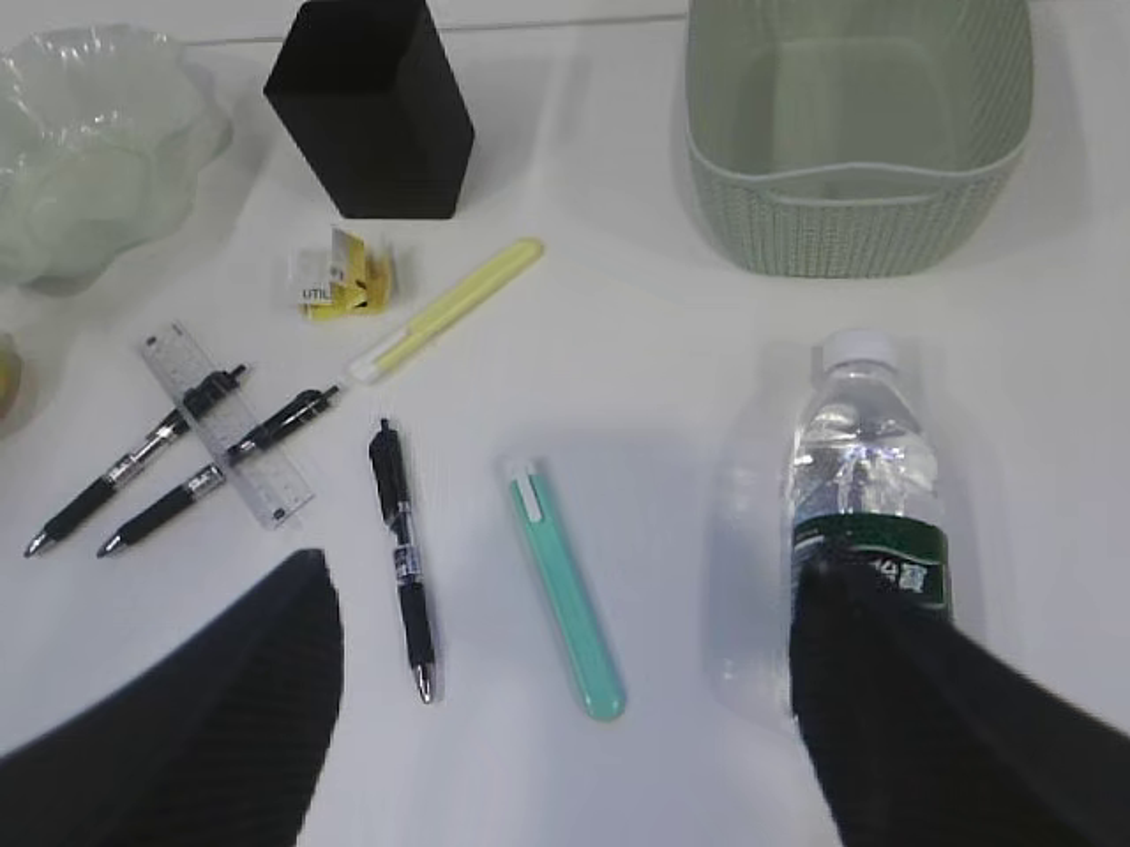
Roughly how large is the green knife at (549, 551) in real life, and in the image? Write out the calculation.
True span: about 13.1 cm
Opposite edges: (515, 459), (612, 720)
Span in the image = sqrt((612 - 515)^2 + (720 - 459)^2) = 278 px
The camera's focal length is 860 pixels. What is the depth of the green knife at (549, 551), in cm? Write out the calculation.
Depth = focal length * true span / span in the image = 860 * 13.1 / 278 = 40.5 cm
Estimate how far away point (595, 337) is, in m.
0.463
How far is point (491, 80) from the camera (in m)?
0.575
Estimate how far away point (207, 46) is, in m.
0.651
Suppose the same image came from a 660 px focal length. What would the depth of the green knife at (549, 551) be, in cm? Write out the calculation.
Depth = focal length * true span / span in the image = 660 * 13.1 / 278 = 31.1 cm
